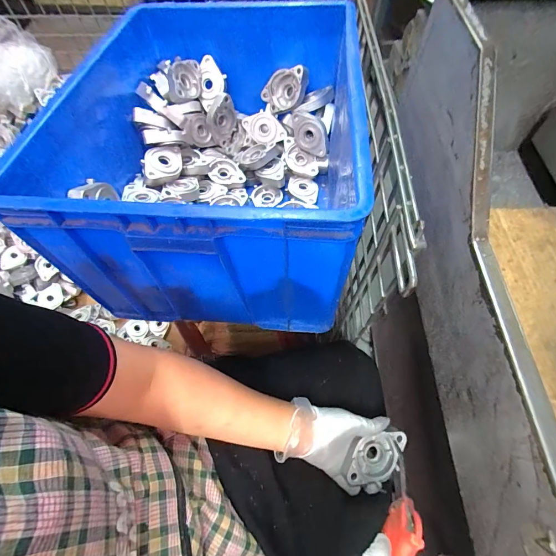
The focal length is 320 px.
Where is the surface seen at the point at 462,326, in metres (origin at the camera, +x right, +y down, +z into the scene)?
(0.196, 0.051, 0.337)

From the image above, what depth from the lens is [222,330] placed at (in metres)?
1.040

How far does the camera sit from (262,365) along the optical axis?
1.639ft

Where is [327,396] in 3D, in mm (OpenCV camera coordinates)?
(74, 178, 476)

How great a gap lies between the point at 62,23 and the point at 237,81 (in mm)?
673

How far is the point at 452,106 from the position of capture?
0.359 m

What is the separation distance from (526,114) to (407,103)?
0.240m

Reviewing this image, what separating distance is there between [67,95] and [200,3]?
33.9 cm

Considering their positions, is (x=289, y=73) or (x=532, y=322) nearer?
(x=532, y=322)

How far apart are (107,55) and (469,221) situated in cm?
58.7

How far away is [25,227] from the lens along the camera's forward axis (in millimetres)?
354

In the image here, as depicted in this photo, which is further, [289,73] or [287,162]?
[287,162]

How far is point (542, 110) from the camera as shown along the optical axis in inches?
21.13

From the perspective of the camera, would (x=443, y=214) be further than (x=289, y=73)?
No

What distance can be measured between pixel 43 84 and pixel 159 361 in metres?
1.115

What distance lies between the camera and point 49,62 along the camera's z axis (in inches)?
39.55

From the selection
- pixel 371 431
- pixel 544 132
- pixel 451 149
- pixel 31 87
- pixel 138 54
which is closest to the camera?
pixel 451 149

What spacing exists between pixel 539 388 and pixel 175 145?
2.082 ft

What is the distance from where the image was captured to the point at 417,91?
1.493 ft

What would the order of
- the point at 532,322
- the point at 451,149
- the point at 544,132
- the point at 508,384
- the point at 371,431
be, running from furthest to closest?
the point at 544,132 → the point at 371,431 → the point at 451,149 → the point at 532,322 → the point at 508,384

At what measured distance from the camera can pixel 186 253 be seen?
0.349 meters

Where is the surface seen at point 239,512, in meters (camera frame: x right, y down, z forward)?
(-0.048, 0.295, 0.400)

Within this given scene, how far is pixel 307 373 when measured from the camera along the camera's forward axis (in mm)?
487
